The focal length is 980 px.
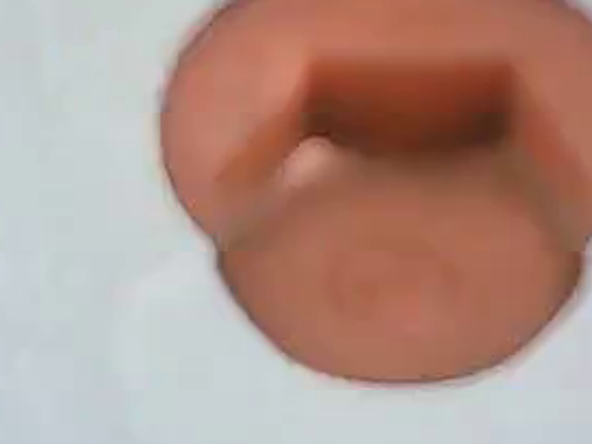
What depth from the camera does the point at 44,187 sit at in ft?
0.789

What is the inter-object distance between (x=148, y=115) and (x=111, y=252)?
0.038 meters

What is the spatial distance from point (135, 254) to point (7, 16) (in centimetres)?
6.9

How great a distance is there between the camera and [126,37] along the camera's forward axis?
25.4 centimetres

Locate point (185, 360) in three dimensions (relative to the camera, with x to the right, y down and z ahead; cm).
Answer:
(-2.8, 3.5, 25.2)

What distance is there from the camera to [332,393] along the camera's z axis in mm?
270

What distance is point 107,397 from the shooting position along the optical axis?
242mm

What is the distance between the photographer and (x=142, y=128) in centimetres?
25.4

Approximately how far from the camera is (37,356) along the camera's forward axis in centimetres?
23.5

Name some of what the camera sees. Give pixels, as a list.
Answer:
- bolt [397, 172]

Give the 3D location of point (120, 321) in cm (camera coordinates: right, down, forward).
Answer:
(-4.4, 2.5, 24.6)

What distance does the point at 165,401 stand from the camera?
249 millimetres

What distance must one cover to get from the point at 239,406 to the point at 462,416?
66 mm

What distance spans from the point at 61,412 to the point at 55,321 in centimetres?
2.2

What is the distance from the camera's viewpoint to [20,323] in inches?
9.22
